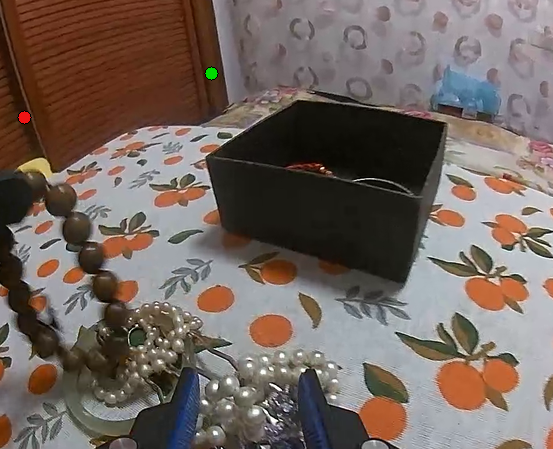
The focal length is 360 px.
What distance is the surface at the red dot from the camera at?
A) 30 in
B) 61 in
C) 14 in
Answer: A)
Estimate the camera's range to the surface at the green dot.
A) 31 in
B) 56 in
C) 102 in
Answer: B)
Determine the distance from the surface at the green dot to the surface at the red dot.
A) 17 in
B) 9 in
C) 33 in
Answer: C)
